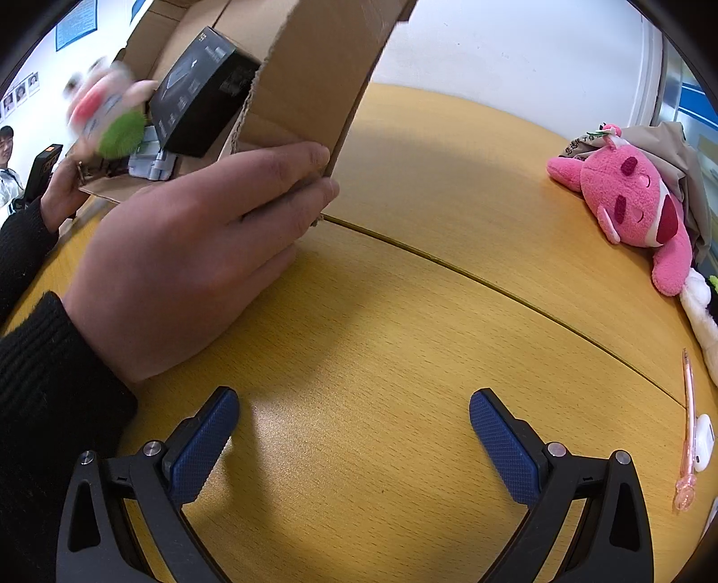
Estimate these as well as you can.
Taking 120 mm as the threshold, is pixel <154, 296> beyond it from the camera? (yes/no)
No
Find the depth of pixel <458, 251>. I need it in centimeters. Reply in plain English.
The camera is separated from pixel <458, 251> by 17.5 cm.
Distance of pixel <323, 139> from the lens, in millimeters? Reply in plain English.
The distance between the lens and pixel <323, 139> is 130 mm.
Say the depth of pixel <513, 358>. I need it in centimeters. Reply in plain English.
The distance from the camera to pixel <513, 358> is 12.8 cm.
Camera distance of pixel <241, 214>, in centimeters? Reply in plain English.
Pixel <241, 214> is at a depth of 9.8 cm.
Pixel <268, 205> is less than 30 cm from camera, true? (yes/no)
Yes
